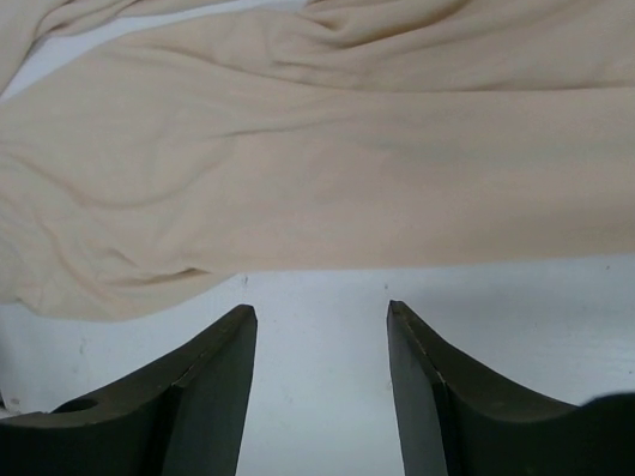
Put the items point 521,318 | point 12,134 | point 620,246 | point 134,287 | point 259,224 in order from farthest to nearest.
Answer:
point 12,134 → point 134,287 → point 259,224 → point 521,318 → point 620,246

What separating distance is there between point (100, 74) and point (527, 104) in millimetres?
318

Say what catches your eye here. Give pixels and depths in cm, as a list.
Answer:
- trousers (372, 164): 24.8 cm

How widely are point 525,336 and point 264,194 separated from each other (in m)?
0.17

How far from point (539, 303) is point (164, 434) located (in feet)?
0.62

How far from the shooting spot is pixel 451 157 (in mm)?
223

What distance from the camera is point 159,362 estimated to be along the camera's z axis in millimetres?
97

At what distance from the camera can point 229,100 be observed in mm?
297

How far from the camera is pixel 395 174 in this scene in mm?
241

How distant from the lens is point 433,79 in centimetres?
22.0

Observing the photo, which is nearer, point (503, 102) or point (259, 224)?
point (503, 102)

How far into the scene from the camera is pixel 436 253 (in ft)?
0.78

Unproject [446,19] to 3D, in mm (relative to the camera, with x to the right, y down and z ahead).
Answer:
(58, -98, 213)

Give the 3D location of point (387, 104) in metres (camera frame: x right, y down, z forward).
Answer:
(0.035, -0.066, 0.236)

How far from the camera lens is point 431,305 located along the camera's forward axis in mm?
245

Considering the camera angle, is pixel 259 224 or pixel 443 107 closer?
pixel 443 107

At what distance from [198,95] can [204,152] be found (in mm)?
37

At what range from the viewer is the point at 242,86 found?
11.37 inches
